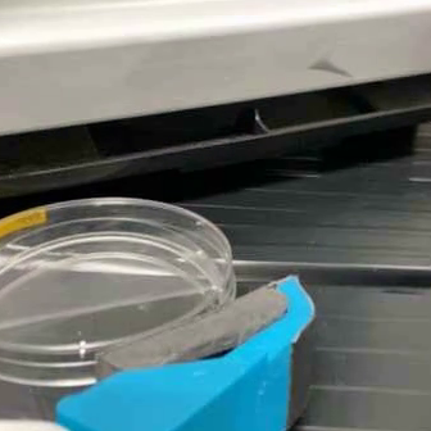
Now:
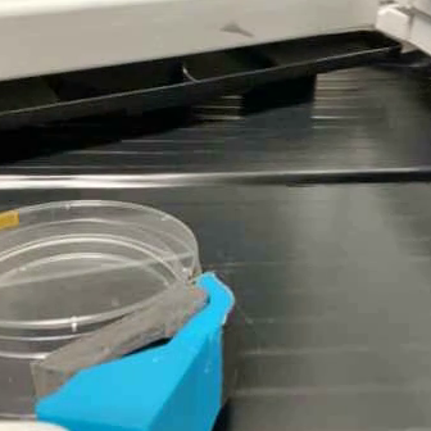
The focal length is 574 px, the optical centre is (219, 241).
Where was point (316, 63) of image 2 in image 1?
[428, 109]
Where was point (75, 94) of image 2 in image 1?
[117, 146]
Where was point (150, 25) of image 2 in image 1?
[217, 62]
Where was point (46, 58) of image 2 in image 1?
[81, 105]
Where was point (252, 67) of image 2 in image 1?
[343, 112]
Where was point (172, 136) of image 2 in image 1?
[237, 202]
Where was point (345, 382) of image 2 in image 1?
out of view
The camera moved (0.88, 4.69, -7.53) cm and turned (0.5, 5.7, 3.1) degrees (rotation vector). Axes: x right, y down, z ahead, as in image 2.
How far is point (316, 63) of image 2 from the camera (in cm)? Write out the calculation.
Match in image 1: (428, 109)
Lens distortion: small
With the camera's turn undone = (428, 109) rotated by (-0.5, -5.7, -3.1) degrees = (358, 109)
Shift in y = 109 - 63 = 46 px
Pixels from centre = 109 - 241 = -132 px
Depth = (focal length * move down - pixels from centre * move ahead) / shift = (574 * 4.69 - (-132) * (-7.53)) / 46 = (2692.06 - 993.96) / 46 = 1698.1 / 46 = 36.9 cm
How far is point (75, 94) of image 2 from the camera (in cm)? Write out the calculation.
Match in image 1: (117, 146)
Lens distortion: small
With the camera's turn undone = (117, 146) rotated by (-0.5, -5.7, -3.1) degrees = (52, 156)
Shift in y = 156 - 94 = 62 px
Pixels from centre = 156 - 241 = -85 px
Depth = (focal length * move down - pixels from centre * move ahead) / shift = (574 * 4.69 - (-85) * (-7.53)) / 62 = (2692.06 - 640.05) / 62 = 2052.01 / 62 = 33.1 cm
